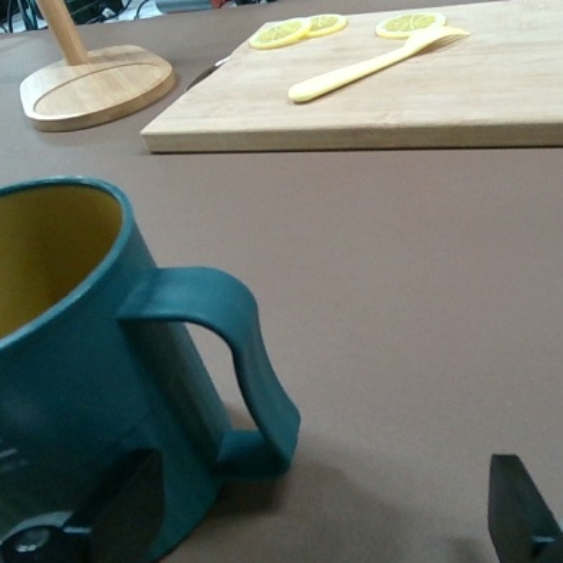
Query: How far do I need to slide sideways to line up with the wooden cutting board seen at (540,73)?
Result: Should be 126mm right.
Query: Along the gripper's pointing direction, how far is the fingertip plane from the wooden cutting board seen at (540,73)?
Result: Approx. 212mm.
Query: so is the cup seen at (49,361) left of the tool tip or what
(yes/no)
Result: yes
